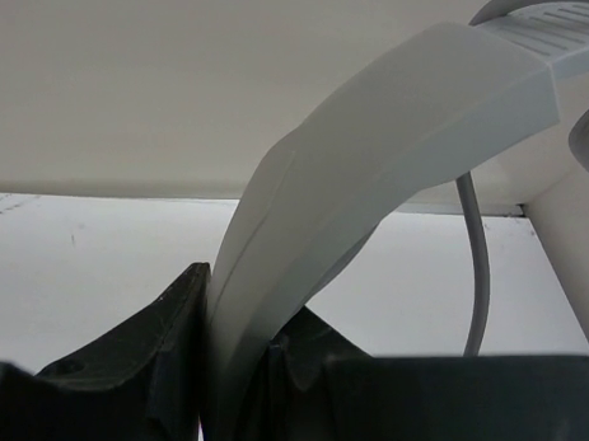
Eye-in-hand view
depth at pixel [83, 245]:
62.2 cm
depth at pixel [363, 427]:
3.1 cm
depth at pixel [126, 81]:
52.3 cm
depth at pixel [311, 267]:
8.5 cm
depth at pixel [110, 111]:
55.1 cm
